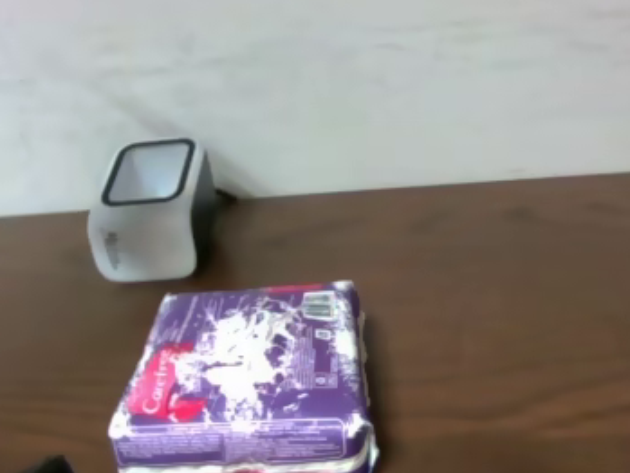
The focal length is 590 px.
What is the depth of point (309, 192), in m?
0.615
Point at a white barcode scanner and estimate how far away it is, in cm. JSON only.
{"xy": [152, 215], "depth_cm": 47.0}
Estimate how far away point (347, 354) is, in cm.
29.8
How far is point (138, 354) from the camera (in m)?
0.413
